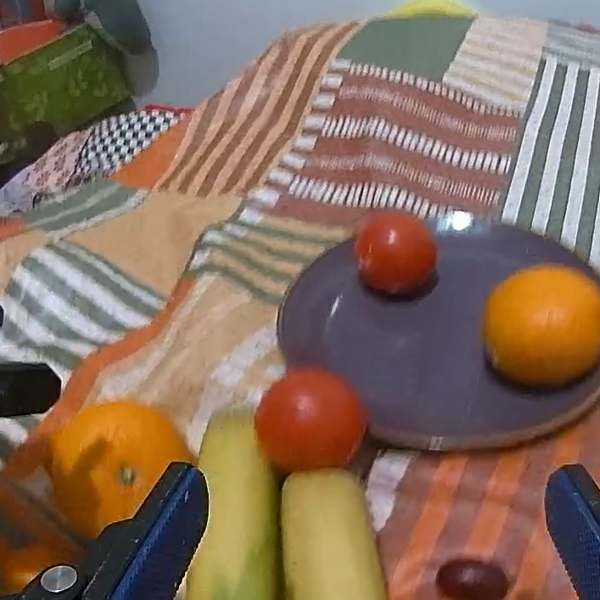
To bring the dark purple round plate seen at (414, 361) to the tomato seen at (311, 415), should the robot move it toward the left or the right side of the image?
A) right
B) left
B) left
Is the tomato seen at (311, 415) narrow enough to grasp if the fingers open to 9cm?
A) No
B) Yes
B) Yes
